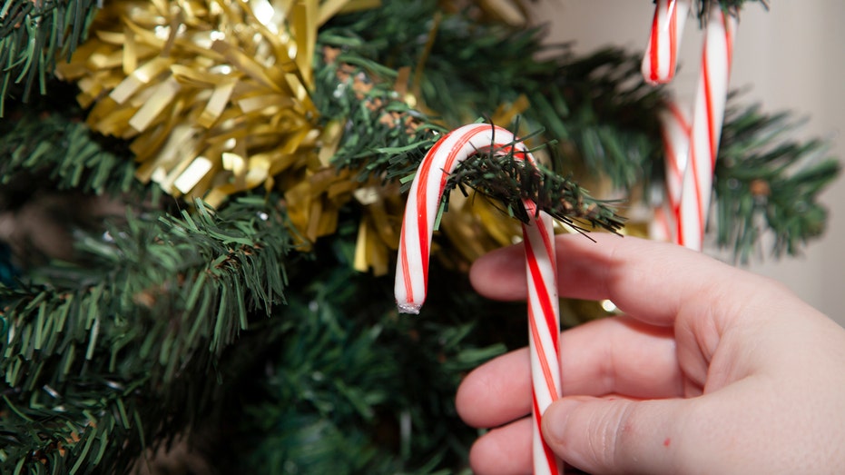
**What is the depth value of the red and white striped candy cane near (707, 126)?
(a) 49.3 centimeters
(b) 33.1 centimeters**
b

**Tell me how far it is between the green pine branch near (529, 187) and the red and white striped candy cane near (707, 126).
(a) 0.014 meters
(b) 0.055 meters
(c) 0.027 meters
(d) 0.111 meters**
d

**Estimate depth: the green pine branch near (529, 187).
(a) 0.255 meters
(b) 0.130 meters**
a

